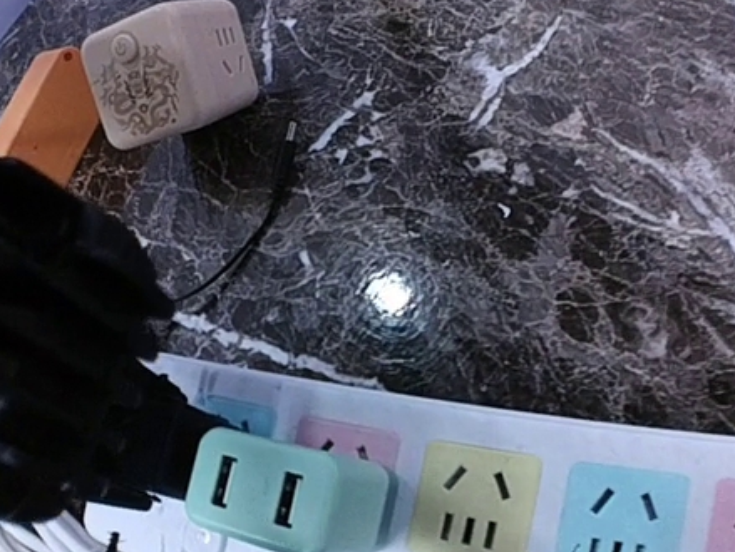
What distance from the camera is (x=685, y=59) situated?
0.202 metres

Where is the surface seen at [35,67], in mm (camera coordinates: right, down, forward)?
(-196, -127, 288)

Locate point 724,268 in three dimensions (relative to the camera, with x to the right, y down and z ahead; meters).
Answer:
(0.123, -0.004, 0.173)

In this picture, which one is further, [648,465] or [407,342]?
[407,342]

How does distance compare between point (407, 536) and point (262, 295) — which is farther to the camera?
point (262, 295)

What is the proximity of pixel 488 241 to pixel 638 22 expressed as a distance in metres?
0.123

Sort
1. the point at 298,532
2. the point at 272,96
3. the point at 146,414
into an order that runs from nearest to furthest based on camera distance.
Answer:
the point at 298,532 < the point at 146,414 < the point at 272,96

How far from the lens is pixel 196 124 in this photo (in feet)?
0.757

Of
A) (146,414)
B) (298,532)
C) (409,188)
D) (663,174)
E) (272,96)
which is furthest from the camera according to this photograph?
(272,96)

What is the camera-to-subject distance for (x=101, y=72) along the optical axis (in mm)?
224

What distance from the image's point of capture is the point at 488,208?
21.1 cm

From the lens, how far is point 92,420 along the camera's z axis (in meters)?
0.049

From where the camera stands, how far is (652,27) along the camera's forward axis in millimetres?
212

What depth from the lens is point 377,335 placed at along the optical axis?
209mm

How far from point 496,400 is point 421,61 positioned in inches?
5.98

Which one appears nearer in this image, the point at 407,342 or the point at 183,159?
the point at 407,342

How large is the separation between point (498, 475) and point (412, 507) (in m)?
0.026

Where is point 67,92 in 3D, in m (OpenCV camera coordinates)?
(-0.173, -0.109, 0.292)

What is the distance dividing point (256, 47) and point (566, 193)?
18.3 centimetres

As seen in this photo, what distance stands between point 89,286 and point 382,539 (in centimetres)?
12.8

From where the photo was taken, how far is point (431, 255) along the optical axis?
8.37 inches

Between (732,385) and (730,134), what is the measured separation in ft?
0.312

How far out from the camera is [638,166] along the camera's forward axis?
0.640ft
